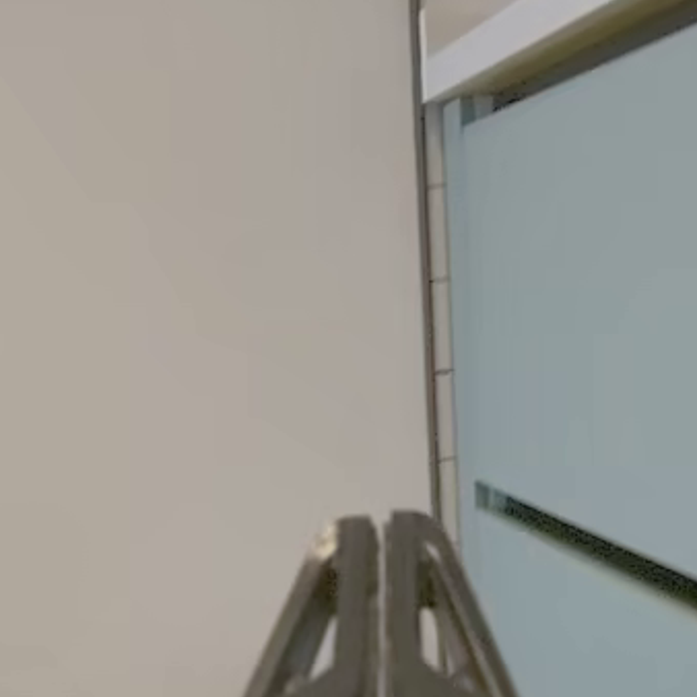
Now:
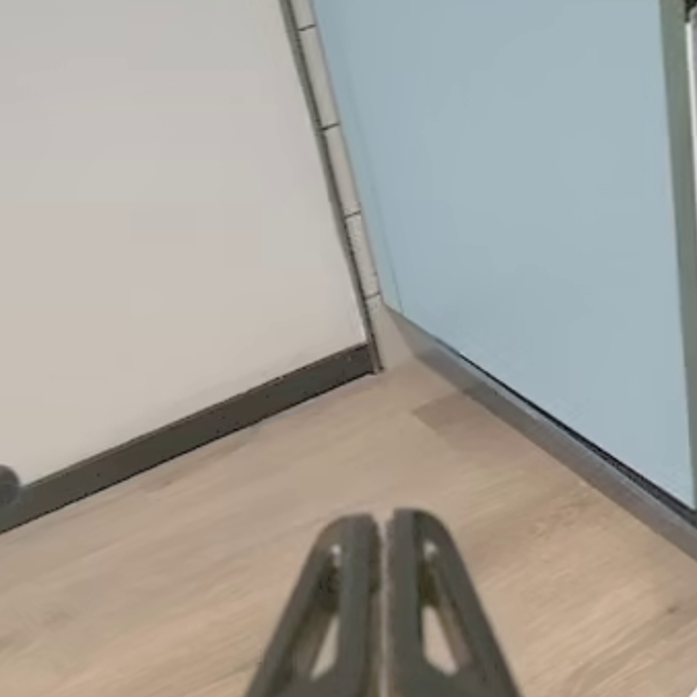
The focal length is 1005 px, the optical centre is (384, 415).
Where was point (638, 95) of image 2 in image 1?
out of view
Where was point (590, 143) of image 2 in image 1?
out of view
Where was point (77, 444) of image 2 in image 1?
out of view
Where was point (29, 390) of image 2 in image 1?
out of view
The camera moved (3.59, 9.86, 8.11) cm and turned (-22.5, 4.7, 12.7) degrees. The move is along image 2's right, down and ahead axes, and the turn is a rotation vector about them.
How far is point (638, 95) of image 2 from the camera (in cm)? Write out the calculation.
In image 1: out of view, so can't triangulate
Estimated depth ≈ 63.3 cm
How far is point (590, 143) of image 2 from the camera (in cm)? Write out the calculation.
In image 1: out of view, so can't triangulate
Estimated depth ≈ 70.1 cm
